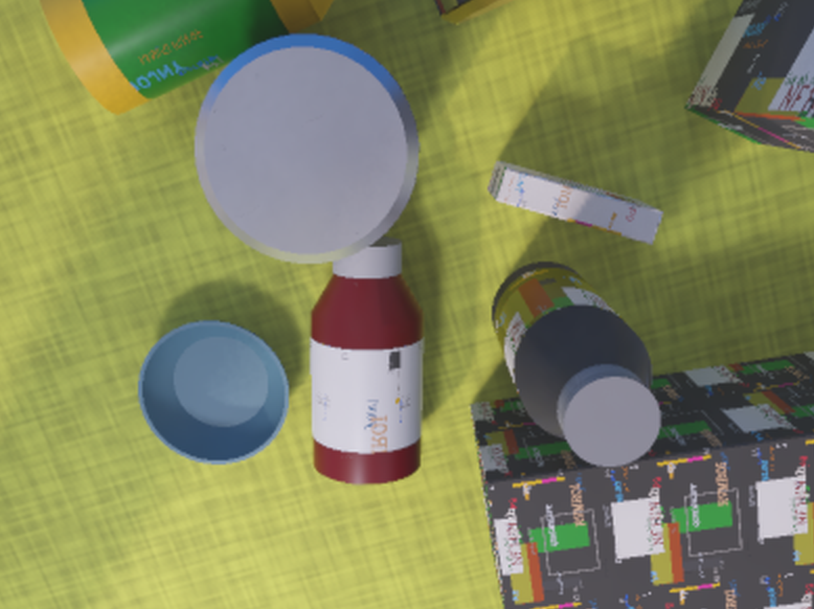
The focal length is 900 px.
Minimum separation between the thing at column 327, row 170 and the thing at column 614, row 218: 36 millimeters
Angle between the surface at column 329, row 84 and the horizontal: 0°
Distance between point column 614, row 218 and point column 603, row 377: 109 millimeters
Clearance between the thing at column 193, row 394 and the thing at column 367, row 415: 11 millimeters
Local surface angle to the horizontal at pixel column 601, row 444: 0°
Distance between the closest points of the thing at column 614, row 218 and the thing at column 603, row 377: 23 millimeters
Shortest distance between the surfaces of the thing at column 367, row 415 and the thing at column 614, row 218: 43 millimeters
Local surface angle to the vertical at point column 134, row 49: 62°
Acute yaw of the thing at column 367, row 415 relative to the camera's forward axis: 2°
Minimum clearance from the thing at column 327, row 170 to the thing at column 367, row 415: 6 millimeters
